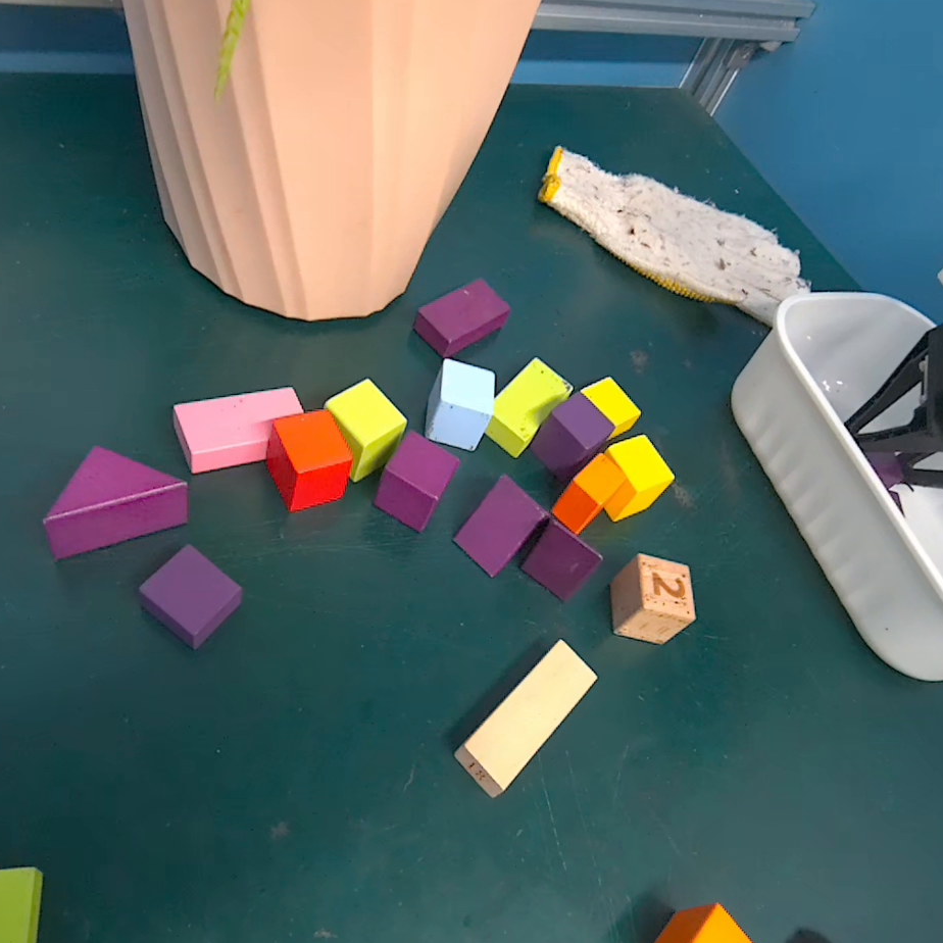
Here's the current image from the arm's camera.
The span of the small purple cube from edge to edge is 33 mm.
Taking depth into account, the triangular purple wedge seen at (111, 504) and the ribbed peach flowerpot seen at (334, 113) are 175 mm apart.
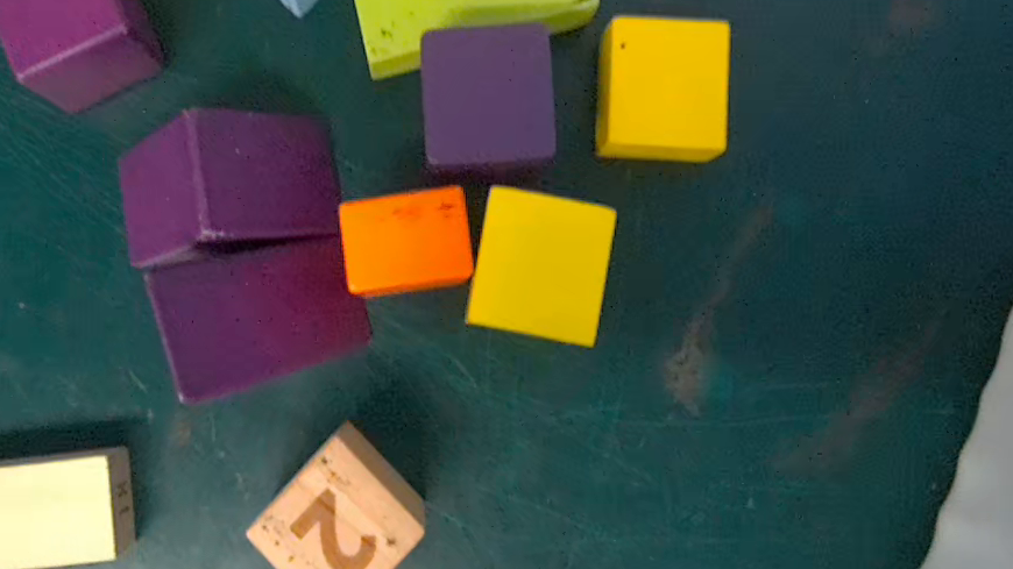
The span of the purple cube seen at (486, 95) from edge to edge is 30 mm.
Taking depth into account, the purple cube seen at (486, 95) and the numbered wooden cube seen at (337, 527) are 99 mm apart.
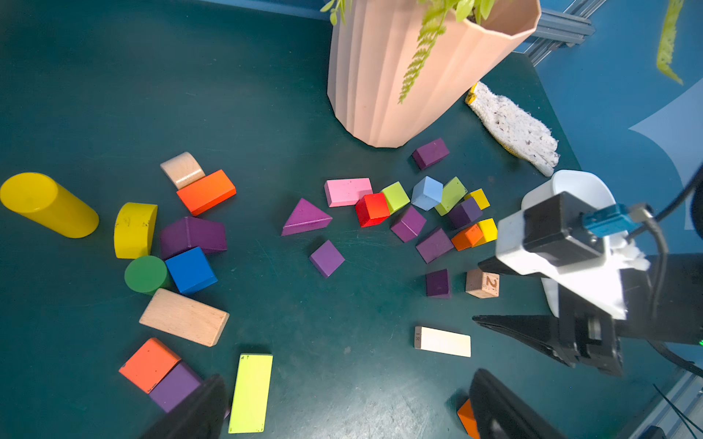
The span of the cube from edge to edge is 30 mm.
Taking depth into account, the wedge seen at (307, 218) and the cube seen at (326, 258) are 47 mm apart.
